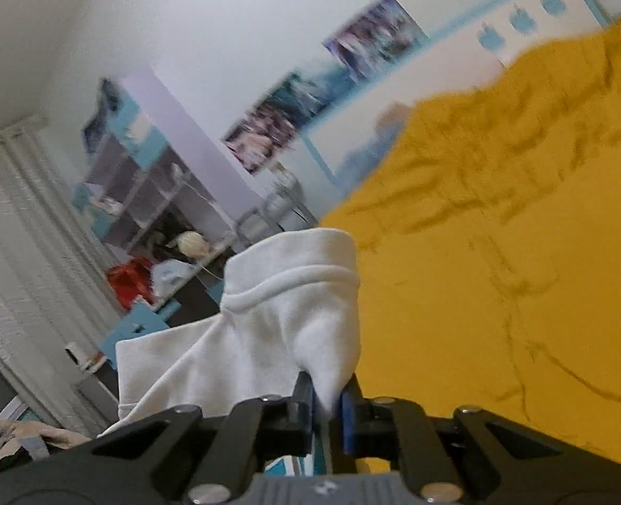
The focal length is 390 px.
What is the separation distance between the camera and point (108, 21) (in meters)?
2.14

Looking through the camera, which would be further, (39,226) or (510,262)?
(39,226)

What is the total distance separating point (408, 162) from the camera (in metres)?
1.30

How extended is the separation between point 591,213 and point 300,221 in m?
1.74

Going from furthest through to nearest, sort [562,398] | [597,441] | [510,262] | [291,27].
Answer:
[291,27] > [510,262] > [562,398] > [597,441]

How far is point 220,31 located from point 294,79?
55.1cm

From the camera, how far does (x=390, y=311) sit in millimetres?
696

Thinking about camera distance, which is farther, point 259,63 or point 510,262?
point 259,63

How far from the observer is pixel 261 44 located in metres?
1.90

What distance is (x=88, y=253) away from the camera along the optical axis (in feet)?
9.21

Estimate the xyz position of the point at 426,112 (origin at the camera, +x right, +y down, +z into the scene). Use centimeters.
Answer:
(41.9, -52.7, 134.9)

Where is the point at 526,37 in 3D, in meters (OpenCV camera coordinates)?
(0.884, -0.932, 1.291)

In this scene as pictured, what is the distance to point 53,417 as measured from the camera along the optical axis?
208.7 cm

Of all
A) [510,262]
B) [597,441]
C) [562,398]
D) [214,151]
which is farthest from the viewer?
[214,151]

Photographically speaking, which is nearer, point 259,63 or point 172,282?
point 259,63

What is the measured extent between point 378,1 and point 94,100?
2.18 m

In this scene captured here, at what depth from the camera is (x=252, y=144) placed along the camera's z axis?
2262mm

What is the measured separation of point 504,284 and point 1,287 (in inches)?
119.28

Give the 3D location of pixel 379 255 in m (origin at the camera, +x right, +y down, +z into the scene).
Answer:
(0.177, 0.006, 1.006)

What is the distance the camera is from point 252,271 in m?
0.16

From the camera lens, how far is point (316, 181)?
218.6cm

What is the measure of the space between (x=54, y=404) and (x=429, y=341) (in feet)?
8.71

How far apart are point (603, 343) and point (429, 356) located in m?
0.25
